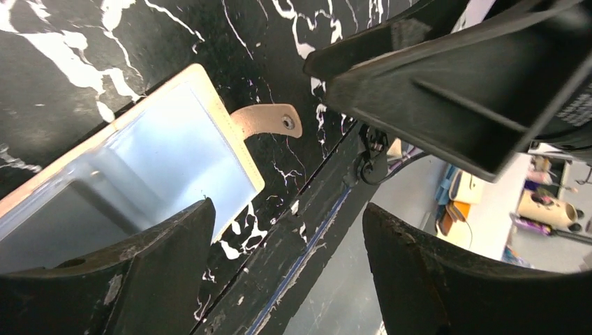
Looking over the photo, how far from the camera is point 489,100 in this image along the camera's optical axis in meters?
0.12

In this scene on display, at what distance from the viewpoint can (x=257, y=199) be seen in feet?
0.79

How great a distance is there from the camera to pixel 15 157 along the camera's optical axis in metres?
0.12

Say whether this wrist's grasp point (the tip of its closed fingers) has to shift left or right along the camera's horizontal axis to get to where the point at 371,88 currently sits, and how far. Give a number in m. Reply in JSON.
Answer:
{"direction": "right", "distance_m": 0.035}

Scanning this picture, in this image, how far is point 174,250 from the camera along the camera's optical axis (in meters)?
0.10

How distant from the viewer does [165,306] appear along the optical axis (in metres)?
0.09

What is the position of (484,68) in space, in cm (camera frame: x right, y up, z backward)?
(7.6, 4.0, -11.8)

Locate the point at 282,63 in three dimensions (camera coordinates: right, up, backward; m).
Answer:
(-0.006, 0.080, -0.226)

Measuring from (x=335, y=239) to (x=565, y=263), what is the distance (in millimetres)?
2960

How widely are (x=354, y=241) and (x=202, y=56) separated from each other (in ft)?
1.07

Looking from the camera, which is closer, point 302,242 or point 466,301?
point 466,301

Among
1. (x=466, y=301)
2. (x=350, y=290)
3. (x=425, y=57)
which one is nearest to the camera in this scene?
(x=466, y=301)

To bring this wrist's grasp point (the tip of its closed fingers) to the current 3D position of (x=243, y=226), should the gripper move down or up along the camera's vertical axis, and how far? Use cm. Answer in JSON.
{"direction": "down", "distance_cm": 2.6}

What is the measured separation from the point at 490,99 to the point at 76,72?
176 mm

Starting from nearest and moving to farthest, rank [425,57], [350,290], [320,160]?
[425,57] → [320,160] → [350,290]

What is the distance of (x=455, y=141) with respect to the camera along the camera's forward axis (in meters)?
0.13

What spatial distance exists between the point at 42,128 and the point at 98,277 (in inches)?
3.90

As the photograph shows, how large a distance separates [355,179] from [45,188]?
305 millimetres

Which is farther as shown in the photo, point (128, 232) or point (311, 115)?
point (311, 115)

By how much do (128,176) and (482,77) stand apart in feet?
0.55

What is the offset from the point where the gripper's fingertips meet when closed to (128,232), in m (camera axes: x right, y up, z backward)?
(-0.083, -0.015, -0.008)

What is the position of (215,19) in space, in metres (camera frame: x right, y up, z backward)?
(-0.044, 0.088, -0.175)

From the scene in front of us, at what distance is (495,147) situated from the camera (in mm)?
128

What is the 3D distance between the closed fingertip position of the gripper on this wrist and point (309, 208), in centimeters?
15.9

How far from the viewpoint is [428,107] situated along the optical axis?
0.411 ft

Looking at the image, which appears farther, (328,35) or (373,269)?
(328,35)

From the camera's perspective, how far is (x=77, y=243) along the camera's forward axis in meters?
0.14
